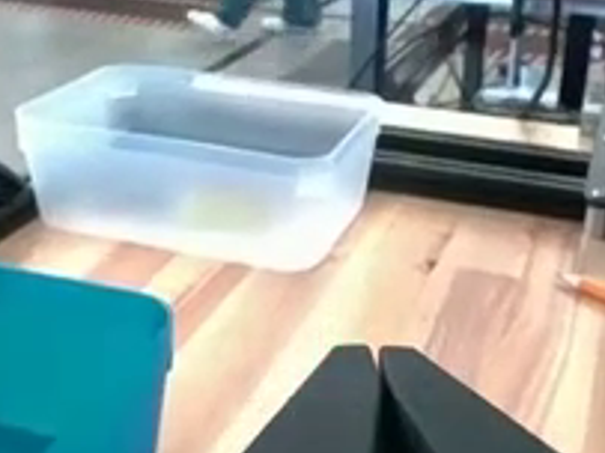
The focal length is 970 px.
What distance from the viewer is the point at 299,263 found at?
1.684 ft

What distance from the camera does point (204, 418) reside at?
0.394 m

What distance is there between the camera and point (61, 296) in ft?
1.170

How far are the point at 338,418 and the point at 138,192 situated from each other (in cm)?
45.3

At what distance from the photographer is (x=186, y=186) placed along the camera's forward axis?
51.5cm

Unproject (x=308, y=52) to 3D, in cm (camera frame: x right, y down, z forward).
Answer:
(2.3, -67.8, 376.6)

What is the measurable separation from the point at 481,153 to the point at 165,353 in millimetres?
360

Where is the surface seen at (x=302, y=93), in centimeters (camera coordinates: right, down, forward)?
(0.0, -8.2, 59.6)

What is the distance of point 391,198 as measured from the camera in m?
0.609

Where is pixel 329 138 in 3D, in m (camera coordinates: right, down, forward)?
(0.016, -0.054, 0.593)

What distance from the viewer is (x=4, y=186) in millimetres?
543

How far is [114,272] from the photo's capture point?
0.509 meters

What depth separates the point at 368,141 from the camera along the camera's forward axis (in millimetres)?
561

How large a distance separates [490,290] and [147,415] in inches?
8.98

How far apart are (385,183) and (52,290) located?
1.008 feet

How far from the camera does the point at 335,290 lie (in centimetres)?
49.8

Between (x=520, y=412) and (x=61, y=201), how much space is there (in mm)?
283

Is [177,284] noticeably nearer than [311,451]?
No

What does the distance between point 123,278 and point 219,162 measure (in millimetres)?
78
